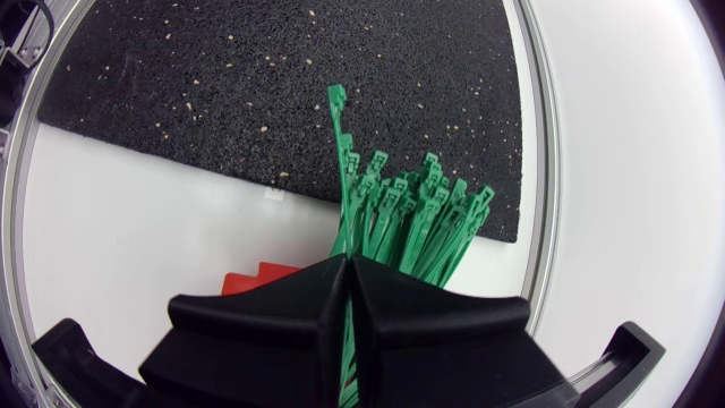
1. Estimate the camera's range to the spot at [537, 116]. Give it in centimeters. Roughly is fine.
about 37 cm
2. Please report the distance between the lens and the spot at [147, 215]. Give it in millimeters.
about 152 mm
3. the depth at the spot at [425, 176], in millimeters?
about 135 mm
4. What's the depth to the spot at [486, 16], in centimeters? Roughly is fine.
about 32 cm
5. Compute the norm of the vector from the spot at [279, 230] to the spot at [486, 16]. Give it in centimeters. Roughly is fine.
about 45 cm
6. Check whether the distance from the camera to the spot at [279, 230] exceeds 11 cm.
yes
